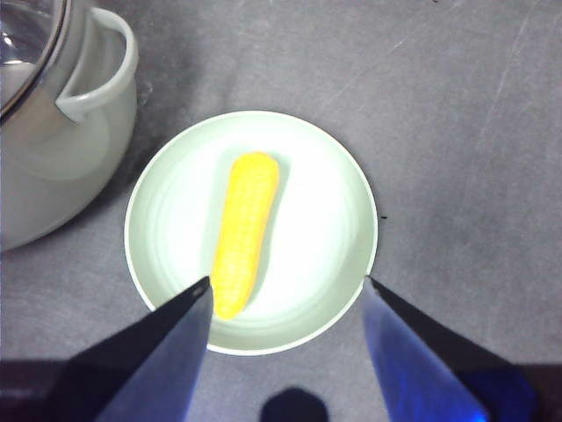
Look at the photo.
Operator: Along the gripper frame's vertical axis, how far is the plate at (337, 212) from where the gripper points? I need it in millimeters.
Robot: 52mm down.
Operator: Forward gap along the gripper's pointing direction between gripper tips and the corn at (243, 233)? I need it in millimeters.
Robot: Approximately 155mm.
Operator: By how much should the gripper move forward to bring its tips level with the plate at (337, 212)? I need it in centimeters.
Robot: Approximately 19.9cm.
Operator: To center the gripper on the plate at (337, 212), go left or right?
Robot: Right.
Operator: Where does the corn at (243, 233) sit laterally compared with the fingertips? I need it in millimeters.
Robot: 33mm to the left.
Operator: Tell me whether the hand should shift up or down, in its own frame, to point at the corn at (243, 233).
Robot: Down.
